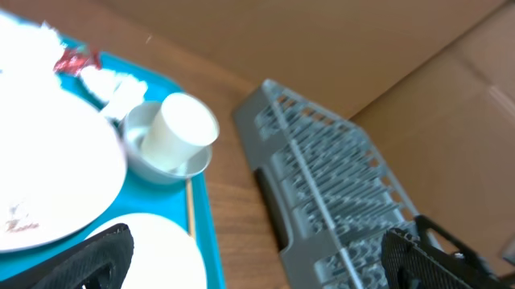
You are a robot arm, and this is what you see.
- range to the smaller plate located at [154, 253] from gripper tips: 21.0 cm
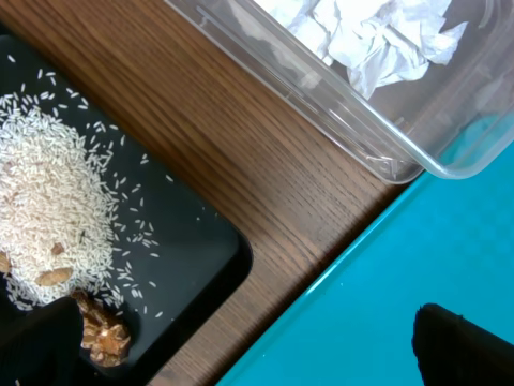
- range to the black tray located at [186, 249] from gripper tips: 19.6 cm
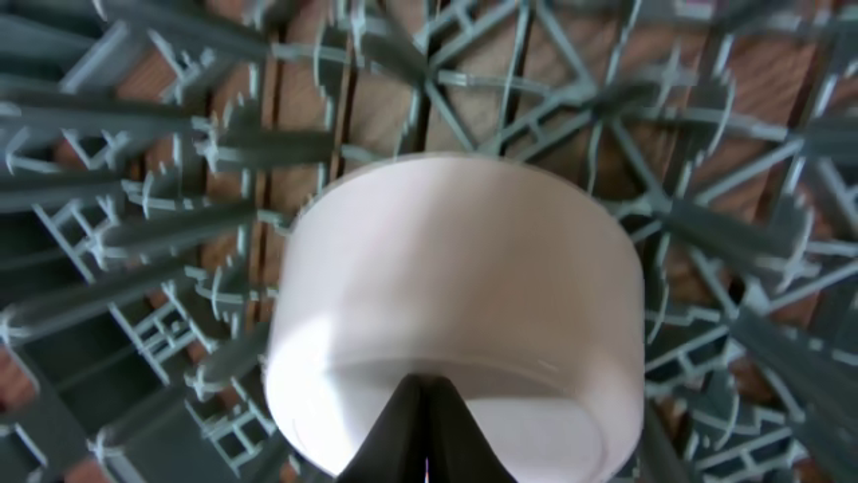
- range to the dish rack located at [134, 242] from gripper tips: 11.0 cm
